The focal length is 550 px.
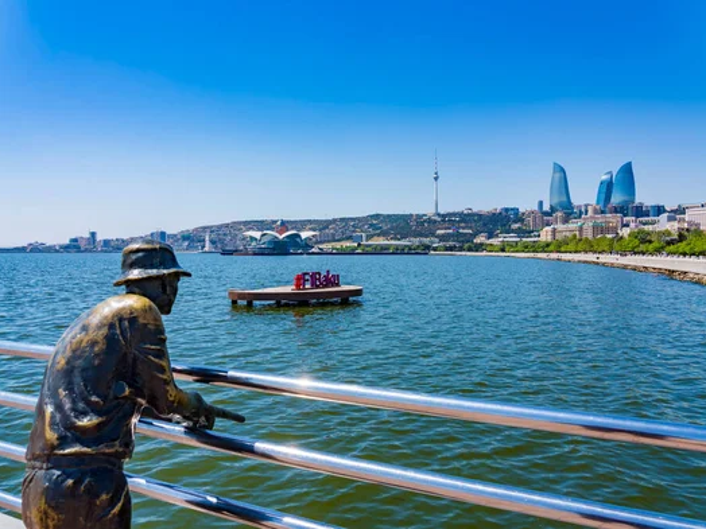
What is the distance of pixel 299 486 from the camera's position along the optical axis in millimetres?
9119

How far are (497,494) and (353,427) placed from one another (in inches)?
407

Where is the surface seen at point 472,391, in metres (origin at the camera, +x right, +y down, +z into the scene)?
(3.07, 3.27, 14.24)

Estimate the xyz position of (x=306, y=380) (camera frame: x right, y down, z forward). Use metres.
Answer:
(-0.18, 0.45, 2.14)

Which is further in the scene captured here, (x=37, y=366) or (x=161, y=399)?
(x=37, y=366)

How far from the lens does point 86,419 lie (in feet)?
6.60

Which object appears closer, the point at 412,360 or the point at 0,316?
the point at 412,360

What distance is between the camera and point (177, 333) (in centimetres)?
2518

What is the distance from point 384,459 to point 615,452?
4438 millimetres

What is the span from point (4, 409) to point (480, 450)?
10.8 m

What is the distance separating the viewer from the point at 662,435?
5.10 feet

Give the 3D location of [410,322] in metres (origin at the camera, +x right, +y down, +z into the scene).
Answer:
(2.94, 2.99, 28.36)

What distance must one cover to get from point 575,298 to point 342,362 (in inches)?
1238

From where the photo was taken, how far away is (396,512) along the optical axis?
8291mm

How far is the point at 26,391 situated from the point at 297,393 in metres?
14.7

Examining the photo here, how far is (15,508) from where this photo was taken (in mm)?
2624

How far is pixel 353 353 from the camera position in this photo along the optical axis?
20030mm

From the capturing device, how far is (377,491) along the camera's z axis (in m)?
8.98

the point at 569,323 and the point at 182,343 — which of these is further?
the point at 569,323

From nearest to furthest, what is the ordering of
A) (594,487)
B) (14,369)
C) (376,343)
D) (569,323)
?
(594,487)
(14,369)
(376,343)
(569,323)

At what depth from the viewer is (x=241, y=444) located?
208 centimetres

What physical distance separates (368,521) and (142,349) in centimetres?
697

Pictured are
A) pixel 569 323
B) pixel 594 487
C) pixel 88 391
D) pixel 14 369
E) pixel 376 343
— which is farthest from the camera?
pixel 569 323
